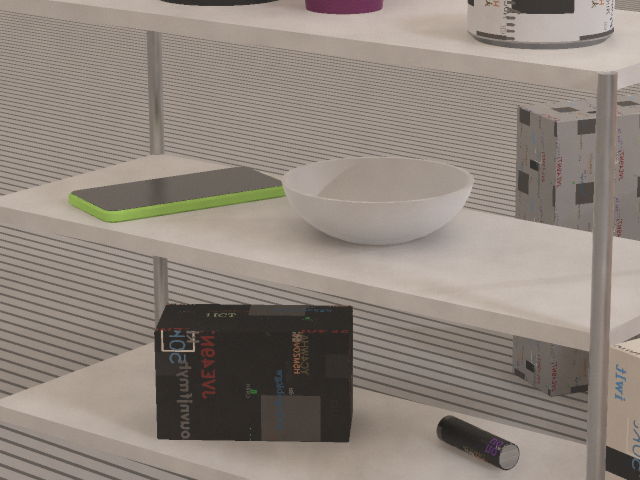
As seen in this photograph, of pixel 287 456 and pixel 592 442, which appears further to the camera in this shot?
pixel 287 456

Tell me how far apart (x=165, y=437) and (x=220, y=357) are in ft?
0.226

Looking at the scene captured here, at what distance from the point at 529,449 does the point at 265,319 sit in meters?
0.197

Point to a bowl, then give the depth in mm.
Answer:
(377, 187), 1425 mm

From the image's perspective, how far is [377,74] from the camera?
2.716 meters

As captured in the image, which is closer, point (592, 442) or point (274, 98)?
point (592, 442)

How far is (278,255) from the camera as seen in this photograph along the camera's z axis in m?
1.333

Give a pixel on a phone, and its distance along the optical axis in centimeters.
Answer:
(176, 194), 145.0 centimeters

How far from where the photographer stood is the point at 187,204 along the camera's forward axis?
1.434 meters

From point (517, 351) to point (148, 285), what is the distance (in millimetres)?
381

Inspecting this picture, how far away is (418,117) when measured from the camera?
2.466 meters

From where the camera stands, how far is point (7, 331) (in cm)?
170.0

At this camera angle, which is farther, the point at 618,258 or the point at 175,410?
the point at 175,410

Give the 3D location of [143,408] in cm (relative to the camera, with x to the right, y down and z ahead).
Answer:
(-12.4, 11.8, 149.4)

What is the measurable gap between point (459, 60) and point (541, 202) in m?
0.347

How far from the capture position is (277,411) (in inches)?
56.04

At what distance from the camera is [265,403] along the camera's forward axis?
142.2 cm

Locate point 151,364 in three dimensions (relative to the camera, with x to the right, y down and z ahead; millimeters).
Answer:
(-126, 93, 1586)

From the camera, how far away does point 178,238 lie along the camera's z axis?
4.504ft
